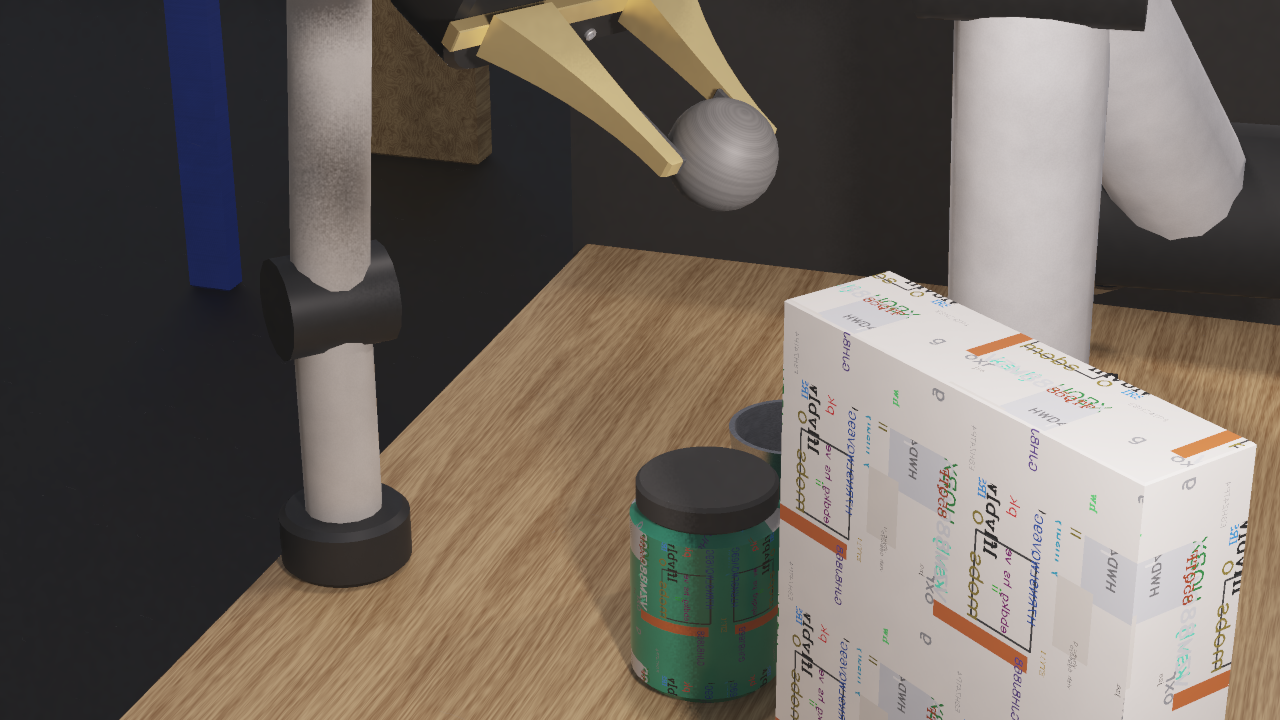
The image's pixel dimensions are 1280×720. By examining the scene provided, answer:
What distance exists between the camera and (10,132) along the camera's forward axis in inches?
155.78

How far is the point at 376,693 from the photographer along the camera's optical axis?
46.75 inches

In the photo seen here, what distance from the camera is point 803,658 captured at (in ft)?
3.18

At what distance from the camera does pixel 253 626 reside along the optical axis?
4.100ft

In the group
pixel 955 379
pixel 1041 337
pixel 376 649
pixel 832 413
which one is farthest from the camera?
pixel 376 649

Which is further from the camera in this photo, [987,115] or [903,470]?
[987,115]

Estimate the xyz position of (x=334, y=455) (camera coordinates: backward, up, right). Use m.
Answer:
(-1.266, -0.053, -0.169)

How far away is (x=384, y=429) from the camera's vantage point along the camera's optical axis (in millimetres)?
2876

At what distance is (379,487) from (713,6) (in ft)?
1.75

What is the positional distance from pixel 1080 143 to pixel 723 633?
0.988 feet

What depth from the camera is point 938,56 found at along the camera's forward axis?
1.62 meters

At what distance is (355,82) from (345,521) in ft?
0.86

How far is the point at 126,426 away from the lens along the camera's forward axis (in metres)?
2.89

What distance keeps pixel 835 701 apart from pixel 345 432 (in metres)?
0.41

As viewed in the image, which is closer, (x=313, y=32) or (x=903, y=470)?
(x=903, y=470)

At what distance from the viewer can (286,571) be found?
1.30 m

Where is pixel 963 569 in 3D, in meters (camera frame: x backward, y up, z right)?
(-0.862, -0.079, 0.122)
